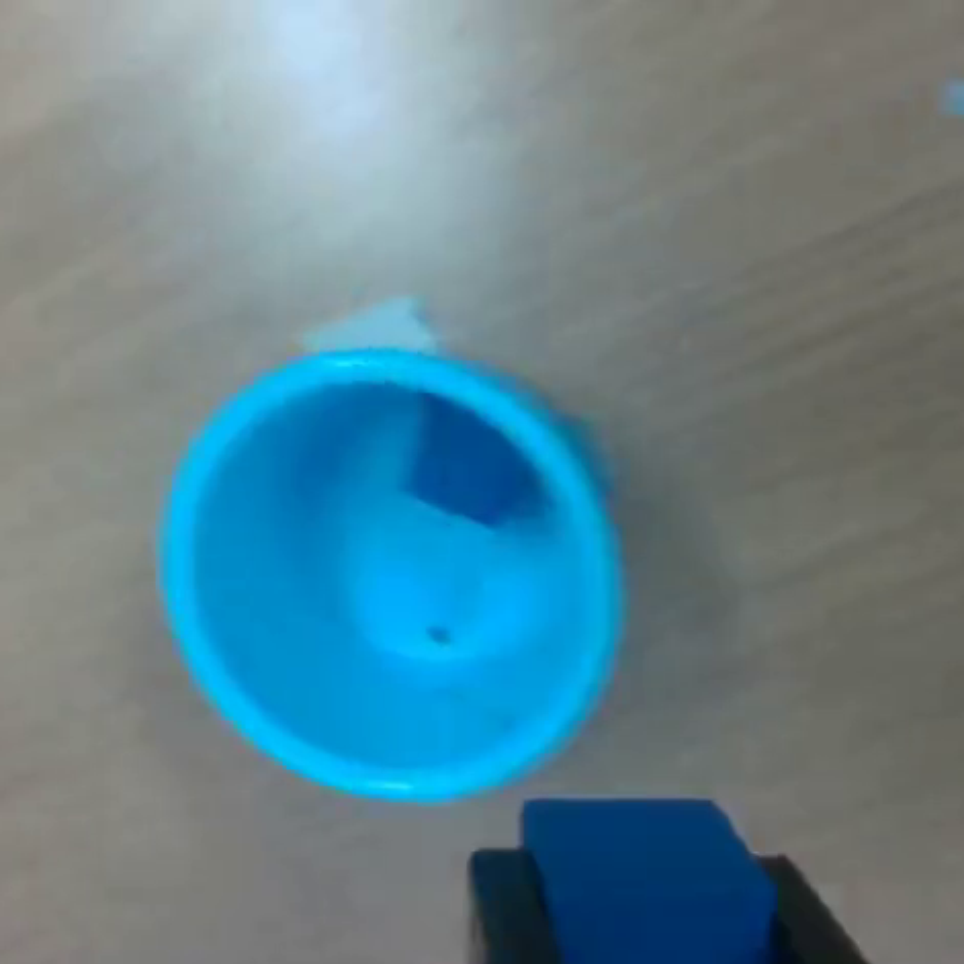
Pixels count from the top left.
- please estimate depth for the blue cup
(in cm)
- 33.7 cm
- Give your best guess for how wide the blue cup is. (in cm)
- 9.9 cm
